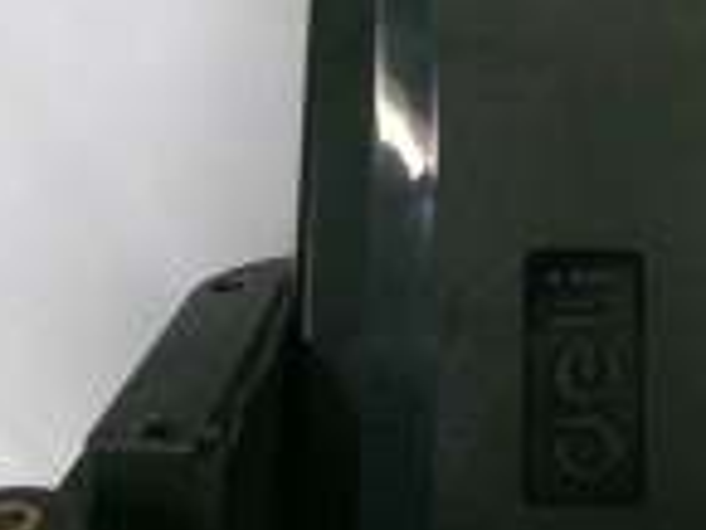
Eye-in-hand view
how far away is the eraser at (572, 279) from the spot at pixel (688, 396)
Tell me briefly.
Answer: I'd say 1.2 centimetres.
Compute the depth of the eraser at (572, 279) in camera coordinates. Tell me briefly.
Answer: Maybe 7.5 centimetres.
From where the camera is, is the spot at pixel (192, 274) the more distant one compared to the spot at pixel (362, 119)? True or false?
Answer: True
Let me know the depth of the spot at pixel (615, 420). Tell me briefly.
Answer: Approximately 7.2 centimetres.
